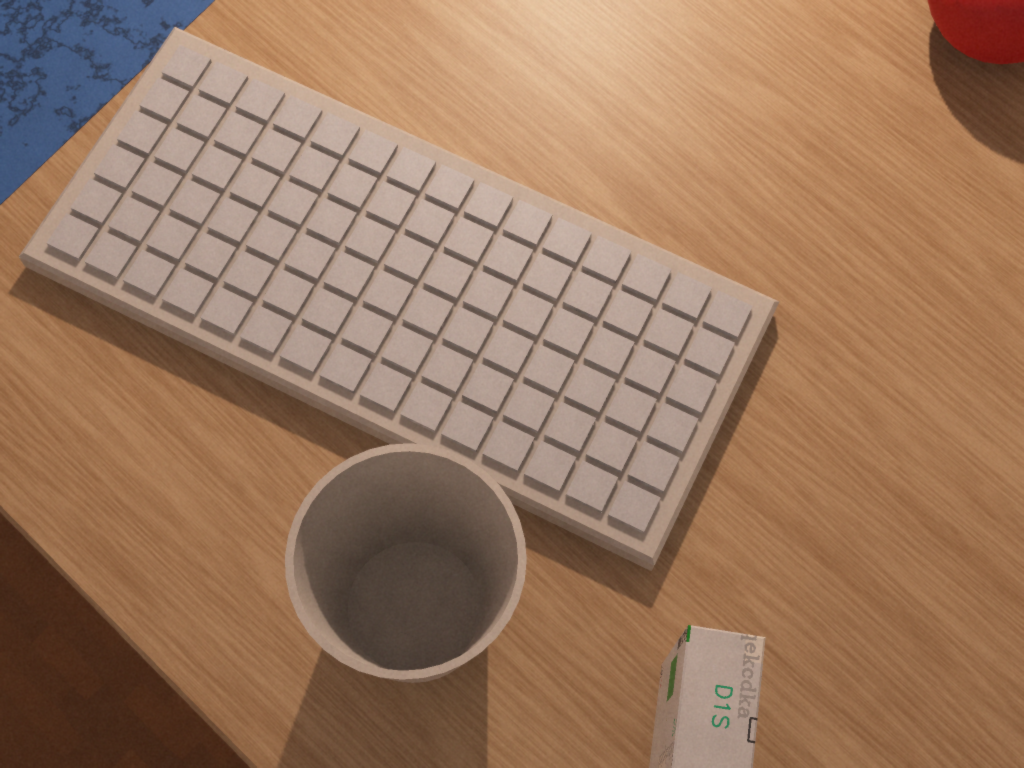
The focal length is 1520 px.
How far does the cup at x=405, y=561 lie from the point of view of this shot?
Depth: 61.9 cm.
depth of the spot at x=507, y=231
Depth: 65.8 cm.
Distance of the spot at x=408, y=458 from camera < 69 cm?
Yes.
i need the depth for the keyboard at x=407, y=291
Maybe 64.6 cm.
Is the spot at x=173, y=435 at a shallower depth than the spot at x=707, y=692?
No.
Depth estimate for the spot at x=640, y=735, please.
Around 60.1 cm.
